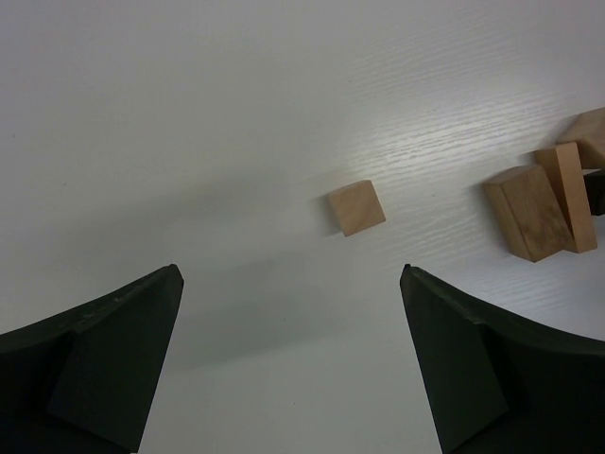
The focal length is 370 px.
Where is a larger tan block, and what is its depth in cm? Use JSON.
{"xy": [532, 222], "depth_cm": 24.4}
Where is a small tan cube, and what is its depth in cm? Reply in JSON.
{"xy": [355, 203], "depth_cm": 24.4}
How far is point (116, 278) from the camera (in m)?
0.28
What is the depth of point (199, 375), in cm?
29.2
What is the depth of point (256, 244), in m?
0.28
